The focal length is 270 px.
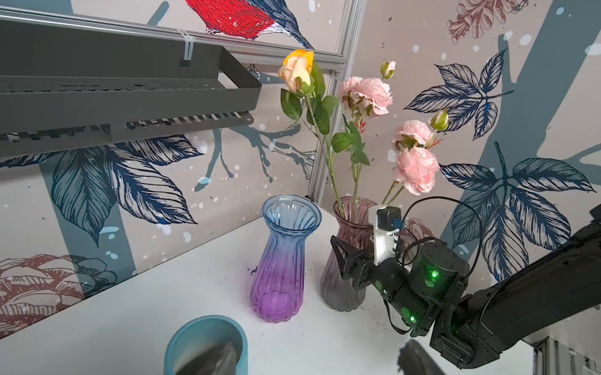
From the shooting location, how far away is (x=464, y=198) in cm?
63.5

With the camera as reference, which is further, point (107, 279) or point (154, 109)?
point (107, 279)

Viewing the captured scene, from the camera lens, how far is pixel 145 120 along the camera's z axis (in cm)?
32.6

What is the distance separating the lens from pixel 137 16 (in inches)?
16.71

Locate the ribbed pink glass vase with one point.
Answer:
(341,292)

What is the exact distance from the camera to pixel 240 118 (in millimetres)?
428

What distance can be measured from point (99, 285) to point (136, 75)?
38.2cm

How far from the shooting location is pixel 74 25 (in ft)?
1.102

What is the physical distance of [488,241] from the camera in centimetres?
62.3

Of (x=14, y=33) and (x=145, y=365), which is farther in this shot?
(x=145, y=365)

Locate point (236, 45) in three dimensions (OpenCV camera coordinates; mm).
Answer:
(-111, -235, 496)

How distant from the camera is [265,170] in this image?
2.501 ft

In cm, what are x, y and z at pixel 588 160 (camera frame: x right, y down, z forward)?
(53.9, -4.7, 46.8)

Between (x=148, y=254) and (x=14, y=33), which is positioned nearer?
(x=14, y=33)

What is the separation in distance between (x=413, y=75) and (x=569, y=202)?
41.2 centimetres

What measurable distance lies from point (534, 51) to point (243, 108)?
54.3 cm

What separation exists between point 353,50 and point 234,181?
46.0cm

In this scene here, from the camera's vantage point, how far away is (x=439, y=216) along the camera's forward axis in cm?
68.9
